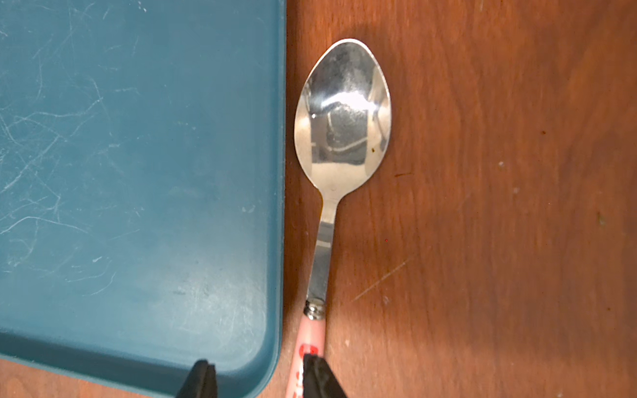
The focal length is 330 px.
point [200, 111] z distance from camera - 13.5cm
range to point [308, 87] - 12.0cm
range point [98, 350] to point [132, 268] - 4.7cm
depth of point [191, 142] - 13.7cm
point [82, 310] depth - 15.2cm
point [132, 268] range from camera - 14.6cm
